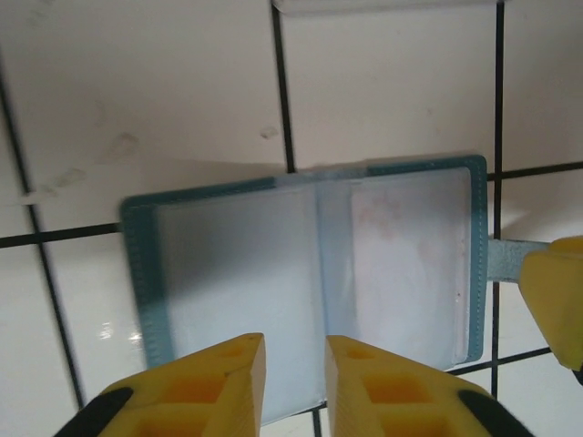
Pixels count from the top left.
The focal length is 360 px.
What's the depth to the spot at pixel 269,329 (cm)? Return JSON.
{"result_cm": 16}
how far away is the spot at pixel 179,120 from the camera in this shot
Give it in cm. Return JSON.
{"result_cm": 14}
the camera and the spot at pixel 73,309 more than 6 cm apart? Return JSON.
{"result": true}
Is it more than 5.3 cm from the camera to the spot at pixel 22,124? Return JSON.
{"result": true}
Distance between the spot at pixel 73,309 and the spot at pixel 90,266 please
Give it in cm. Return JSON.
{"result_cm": 2}
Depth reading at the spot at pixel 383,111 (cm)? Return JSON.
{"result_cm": 15}
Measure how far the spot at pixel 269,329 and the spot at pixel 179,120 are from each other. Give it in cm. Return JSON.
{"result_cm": 9}
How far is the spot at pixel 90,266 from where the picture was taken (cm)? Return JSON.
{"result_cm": 14}
